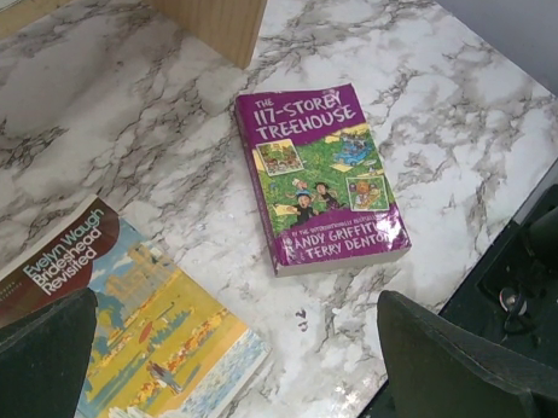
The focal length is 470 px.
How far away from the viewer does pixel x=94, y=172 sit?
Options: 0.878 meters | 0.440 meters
0.440 meters

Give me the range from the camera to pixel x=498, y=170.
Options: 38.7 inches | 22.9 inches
22.9 inches

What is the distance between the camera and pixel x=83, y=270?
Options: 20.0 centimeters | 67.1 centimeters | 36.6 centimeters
36.6 centimeters

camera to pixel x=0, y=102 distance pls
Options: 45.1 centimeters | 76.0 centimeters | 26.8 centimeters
45.1 centimeters

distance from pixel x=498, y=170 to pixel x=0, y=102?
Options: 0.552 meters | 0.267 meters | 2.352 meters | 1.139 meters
0.552 meters

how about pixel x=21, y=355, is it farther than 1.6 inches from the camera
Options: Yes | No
Yes

